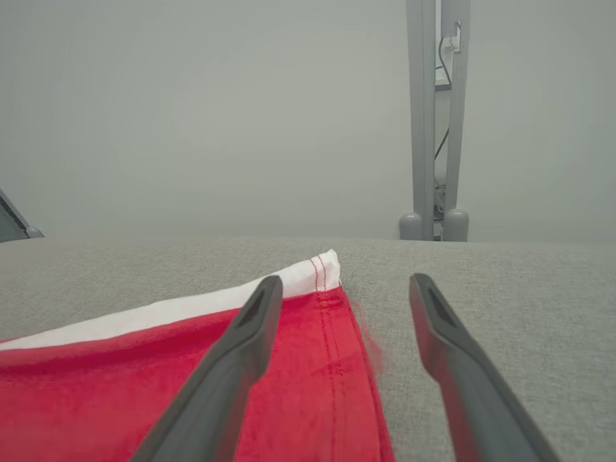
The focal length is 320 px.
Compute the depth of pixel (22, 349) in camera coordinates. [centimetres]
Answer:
Around 20.6 cm.
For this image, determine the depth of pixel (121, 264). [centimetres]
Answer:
Around 32.3 cm.
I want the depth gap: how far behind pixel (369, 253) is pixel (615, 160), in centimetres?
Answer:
Around 13.0 cm.
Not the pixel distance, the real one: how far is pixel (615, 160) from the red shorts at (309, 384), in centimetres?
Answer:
Around 51.6 cm.
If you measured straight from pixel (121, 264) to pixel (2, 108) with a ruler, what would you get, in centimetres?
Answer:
Around 62.4 cm.
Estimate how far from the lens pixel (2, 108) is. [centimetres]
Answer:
Around 68.5 cm.
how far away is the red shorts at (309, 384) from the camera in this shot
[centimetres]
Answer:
Around 15.1 cm.
